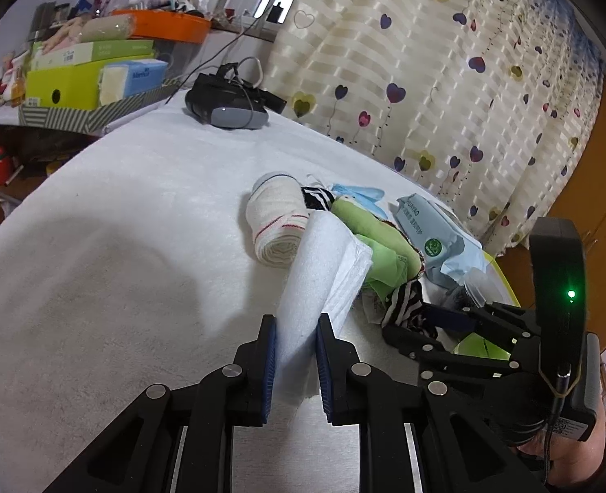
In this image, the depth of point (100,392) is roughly seventy-seven millimetres.
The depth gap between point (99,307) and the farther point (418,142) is six hundred eight millimetres.
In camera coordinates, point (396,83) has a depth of six hundred sixteen millimetres.
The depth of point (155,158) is two hundred twenty-nine millimetres.
